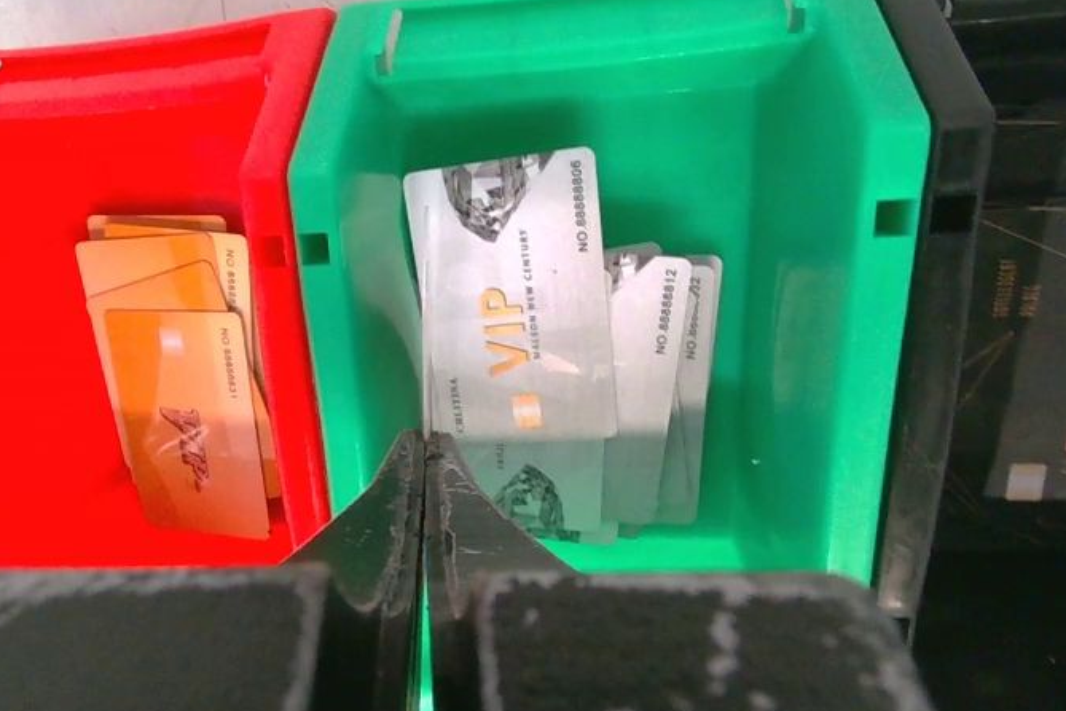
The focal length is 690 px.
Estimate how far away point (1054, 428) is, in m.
0.18
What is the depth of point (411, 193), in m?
0.20
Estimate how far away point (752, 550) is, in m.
0.20
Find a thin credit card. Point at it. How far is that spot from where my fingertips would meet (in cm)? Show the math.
Where the fingertips would meet: pixel (426, 449), depth ≈ 14.9 cm
Thin credit card: pixel (179, 357), depth ≈ 23.6 cm
Forward = object depth - fingertip depth = 23.6 - 14.9 = 8.7 cm
Right of the fingertips ≈ -8.6 cm
Down from the fingertips ≈ -2.1 cm
Distance = √(forward² + right² + down²) = √(8.7² + (-8.6)² + (-2.1)²) = 12.4 cm
